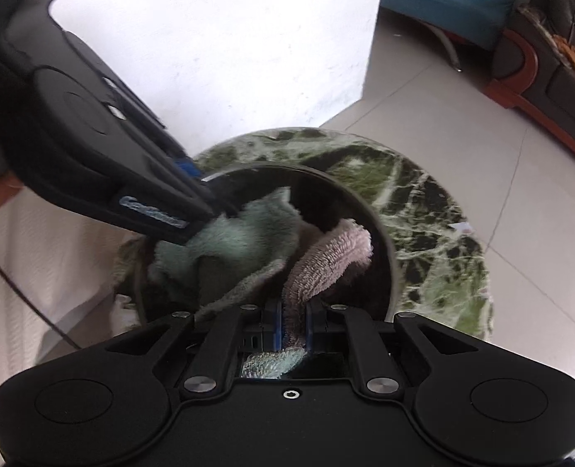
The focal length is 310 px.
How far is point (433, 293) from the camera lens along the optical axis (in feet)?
0.695

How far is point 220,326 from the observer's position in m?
0.089

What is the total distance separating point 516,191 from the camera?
3.100 ft

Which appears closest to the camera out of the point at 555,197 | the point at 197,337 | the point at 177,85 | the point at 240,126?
the point at 197,337

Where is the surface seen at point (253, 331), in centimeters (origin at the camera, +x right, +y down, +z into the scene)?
(-1.2, 3.4, 10.4)

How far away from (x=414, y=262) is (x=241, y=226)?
0.138 m

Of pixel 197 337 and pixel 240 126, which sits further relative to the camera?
pixel 240 126

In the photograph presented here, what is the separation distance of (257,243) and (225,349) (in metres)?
0.090

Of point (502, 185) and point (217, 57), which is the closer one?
point (217, 57)

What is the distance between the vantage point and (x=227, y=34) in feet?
1.679

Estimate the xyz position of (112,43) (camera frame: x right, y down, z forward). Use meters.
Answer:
(-0.273, -0.290, 0.356)

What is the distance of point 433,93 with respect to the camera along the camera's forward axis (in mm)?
1226

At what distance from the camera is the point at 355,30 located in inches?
31.71

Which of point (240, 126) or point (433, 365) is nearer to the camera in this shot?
point (433, 365)

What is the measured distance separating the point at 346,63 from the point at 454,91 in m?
0.732

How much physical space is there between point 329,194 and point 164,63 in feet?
1.533

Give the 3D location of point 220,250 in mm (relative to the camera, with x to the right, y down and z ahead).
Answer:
(-35, 9, 162)

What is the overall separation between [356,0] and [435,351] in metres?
0.963

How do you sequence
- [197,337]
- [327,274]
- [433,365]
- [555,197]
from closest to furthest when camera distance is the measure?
[433,365]
[197,337]
[327,274]
[555,197]

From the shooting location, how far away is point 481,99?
4.085 feet

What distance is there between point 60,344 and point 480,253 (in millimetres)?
940

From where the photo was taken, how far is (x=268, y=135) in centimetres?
28.8

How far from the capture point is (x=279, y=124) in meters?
0.870
